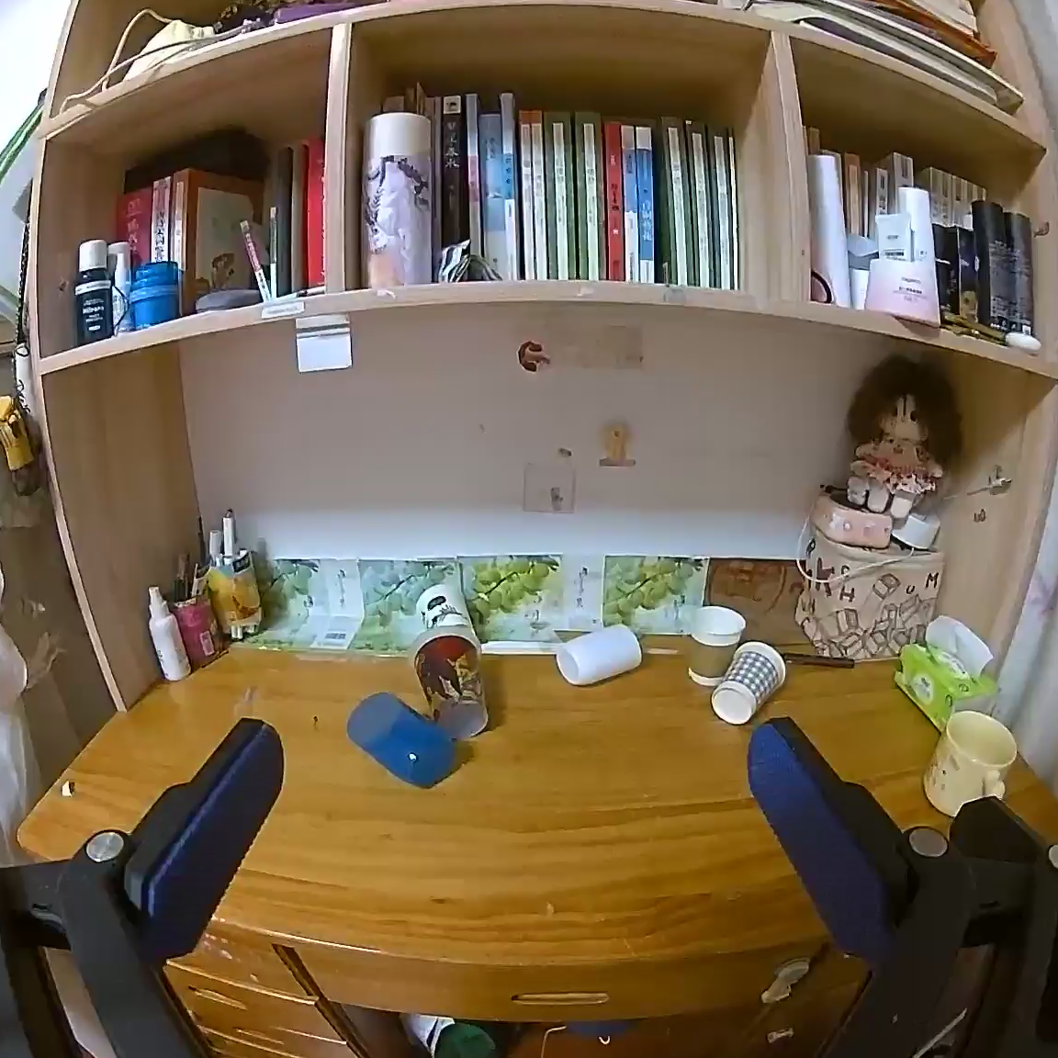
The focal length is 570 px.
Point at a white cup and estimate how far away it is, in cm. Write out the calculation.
Position in the image: (599, 657)
Endpoints: (558, 669), (639, 642)
Apparent size = sqrt((639 - 558)^2 + (669 - 642)^2) = 85 px
Real size: about 10.7 cm
Distance from the camera = focal length * real size / apparent size = 570 * 10.7 / 85 = 71.8 cm
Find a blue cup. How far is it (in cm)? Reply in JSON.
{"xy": [403, 739], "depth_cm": 52.2}
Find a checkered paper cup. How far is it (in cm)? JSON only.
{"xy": [748, 681], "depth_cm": 59.2}
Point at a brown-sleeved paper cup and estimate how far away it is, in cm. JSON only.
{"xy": [715, 643], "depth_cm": 64.9}
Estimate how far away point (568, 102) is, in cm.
45.7
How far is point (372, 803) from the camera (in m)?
0.506
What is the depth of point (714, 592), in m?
0.822
